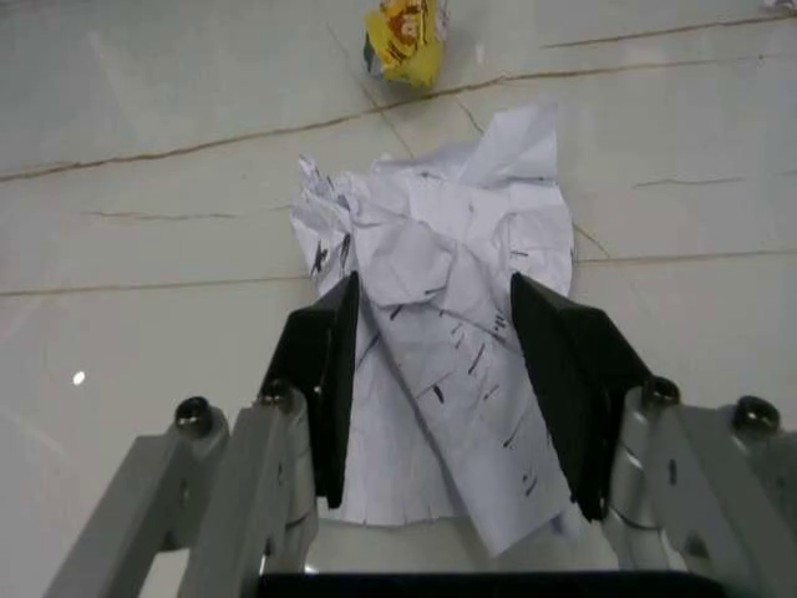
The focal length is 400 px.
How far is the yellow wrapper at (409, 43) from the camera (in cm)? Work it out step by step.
Real size ≈ 4.5 cm
Edges: (370, 43), (441, 43)
Size in the image = 441 - 370 = 71 px
Distance = focal length * real size / size in the image = 400 * 4.5 / 71 = 25.4 cm
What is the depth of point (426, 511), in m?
0.15
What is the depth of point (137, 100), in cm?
33.5
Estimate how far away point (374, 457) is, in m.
0.15
